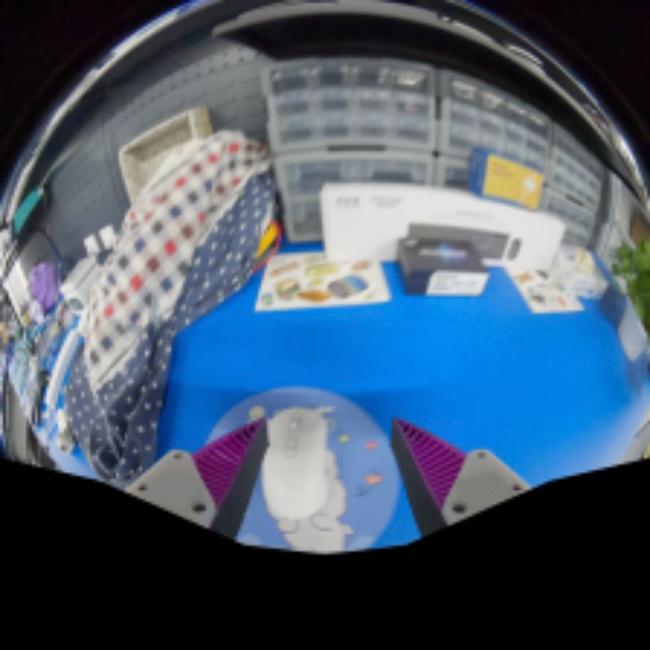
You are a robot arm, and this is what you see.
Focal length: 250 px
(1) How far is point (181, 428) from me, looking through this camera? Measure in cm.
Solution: Estimated at 26.4 centimetres.
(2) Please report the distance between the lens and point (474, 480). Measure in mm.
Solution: About 72 millimetres from the camera.
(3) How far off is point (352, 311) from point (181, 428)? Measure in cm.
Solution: roughly 28.9 centimetres
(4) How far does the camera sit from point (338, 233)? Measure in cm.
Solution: Looks like 41.0 centimetres.
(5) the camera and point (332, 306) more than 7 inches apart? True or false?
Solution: true
